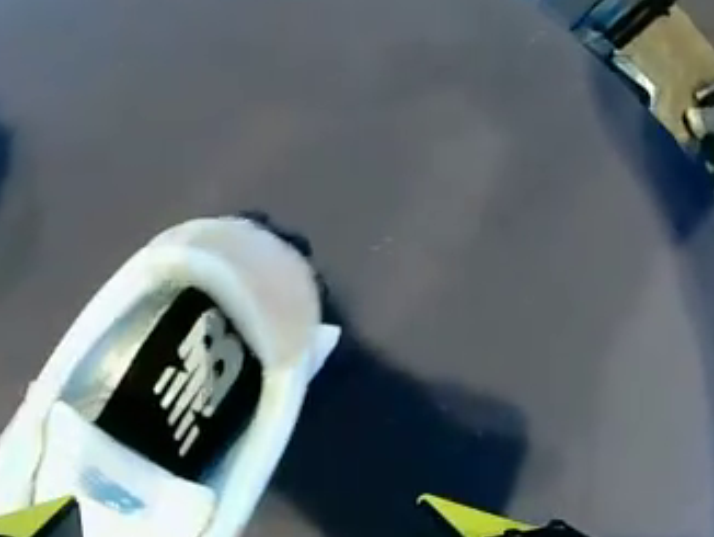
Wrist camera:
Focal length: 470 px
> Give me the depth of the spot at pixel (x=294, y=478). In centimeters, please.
22.1
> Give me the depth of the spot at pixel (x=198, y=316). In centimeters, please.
18.3
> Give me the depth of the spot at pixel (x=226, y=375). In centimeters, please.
18.0
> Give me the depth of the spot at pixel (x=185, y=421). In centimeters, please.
17.6
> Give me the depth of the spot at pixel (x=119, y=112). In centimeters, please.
23.2
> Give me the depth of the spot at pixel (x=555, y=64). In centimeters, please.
28.8
